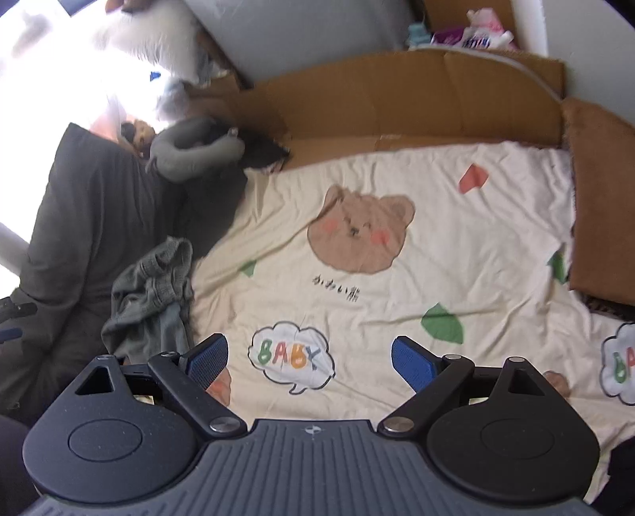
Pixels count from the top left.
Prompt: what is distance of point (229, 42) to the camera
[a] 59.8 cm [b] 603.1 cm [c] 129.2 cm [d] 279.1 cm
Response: a

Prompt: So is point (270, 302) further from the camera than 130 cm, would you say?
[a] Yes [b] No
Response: b

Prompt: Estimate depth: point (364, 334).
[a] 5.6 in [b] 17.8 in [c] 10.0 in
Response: b

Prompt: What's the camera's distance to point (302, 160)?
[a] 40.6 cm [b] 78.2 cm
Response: b

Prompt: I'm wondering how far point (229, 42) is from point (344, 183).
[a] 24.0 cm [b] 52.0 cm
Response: b

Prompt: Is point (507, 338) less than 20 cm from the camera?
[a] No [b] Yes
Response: a

